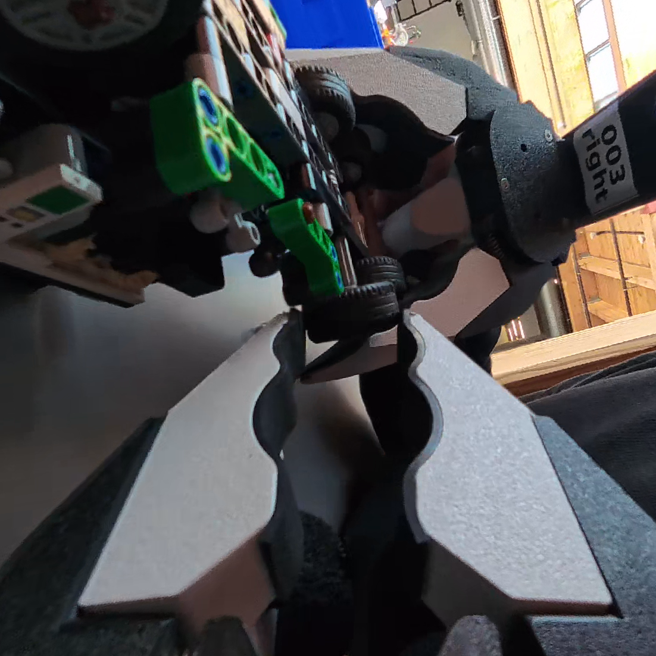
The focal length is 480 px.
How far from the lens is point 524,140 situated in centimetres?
21.5

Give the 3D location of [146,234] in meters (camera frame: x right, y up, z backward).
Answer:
(-0.038, 0.019, -0.106)

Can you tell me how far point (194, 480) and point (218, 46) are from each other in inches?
2.85

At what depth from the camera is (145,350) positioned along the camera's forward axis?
183mm

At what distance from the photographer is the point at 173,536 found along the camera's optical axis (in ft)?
0.230

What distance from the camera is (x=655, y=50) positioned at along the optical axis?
4804mm

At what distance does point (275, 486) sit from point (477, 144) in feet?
0.603

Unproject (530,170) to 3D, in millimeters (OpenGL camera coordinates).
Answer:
(89, 68, -214)

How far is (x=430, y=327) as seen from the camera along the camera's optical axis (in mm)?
126

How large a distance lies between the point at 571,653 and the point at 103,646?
0.186 ft

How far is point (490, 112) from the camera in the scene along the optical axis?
0.695 feet

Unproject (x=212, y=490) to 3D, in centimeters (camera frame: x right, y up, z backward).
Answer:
(-1.9, -2.7, -7.8)

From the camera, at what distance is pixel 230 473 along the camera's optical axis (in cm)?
8.1

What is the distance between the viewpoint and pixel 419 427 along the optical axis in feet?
0.338

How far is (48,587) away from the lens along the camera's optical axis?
6.4 centimetres
